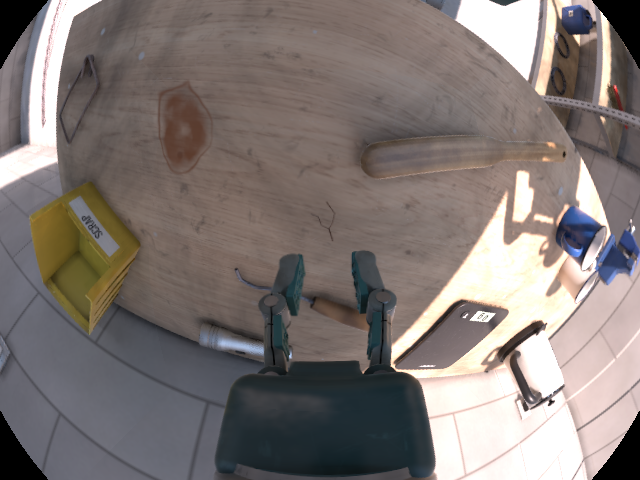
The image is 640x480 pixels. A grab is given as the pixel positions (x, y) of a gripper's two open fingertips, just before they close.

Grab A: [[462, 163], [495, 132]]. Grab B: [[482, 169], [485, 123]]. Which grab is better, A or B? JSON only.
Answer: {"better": "B", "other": "too_narrow"}

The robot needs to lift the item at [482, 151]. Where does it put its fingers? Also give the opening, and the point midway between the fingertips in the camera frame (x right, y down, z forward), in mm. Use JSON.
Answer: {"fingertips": [[476, 173], [481, 121]], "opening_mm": 56, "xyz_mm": [161, -93, 166]}

